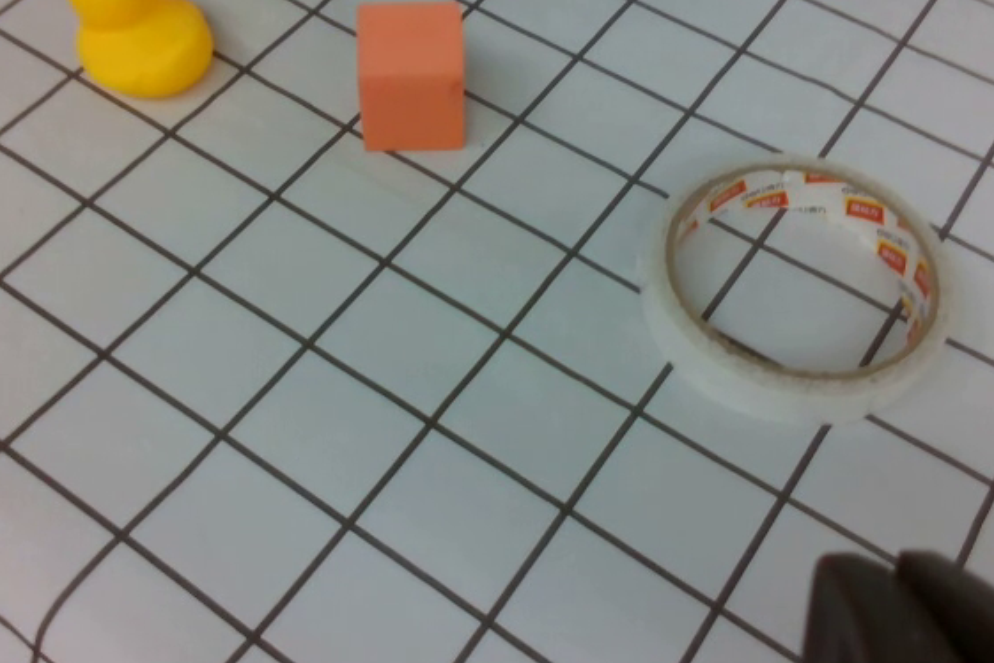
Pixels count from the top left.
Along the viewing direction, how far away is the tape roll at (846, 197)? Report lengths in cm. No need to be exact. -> 37 cm
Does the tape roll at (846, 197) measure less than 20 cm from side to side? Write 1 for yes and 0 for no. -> 1
